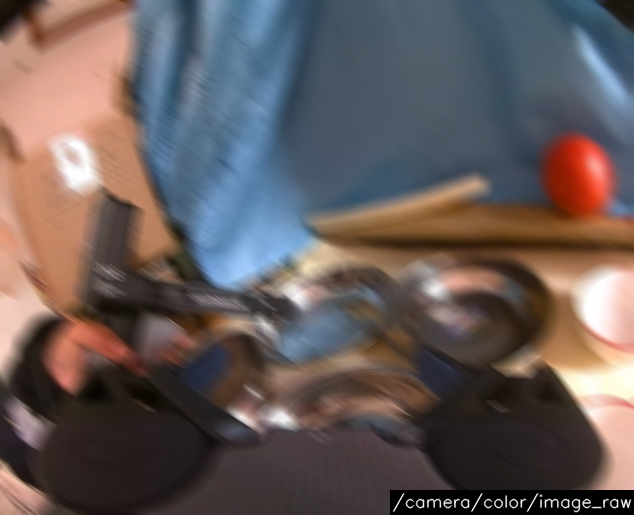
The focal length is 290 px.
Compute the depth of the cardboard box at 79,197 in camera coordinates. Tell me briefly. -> 233 mm.
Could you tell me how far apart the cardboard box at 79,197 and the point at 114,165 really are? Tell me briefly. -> Estimated: 55 mm.
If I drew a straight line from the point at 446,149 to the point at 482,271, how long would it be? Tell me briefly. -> roughly 149 mm
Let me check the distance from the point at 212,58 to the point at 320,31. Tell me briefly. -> Straight line: 133 mm.
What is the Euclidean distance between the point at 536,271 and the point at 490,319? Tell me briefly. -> Around 79 mm.
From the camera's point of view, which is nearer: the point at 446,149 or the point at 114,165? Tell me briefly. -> The point at 114,165 is closer.
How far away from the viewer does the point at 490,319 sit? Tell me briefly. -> About 244 mm.
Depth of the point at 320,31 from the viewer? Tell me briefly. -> 262 mm, roughly.
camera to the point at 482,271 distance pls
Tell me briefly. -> Roughly 283 mm.
